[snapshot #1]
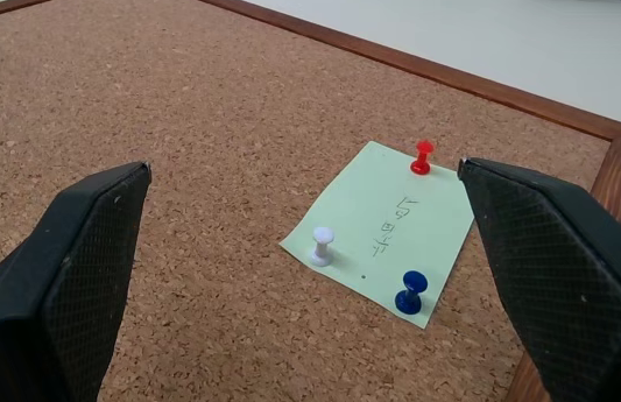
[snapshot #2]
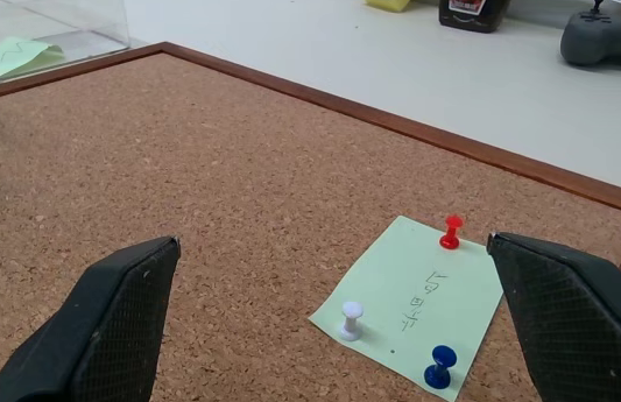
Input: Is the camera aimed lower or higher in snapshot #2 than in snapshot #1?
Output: higher
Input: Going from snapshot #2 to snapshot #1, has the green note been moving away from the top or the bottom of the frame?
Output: the bottom
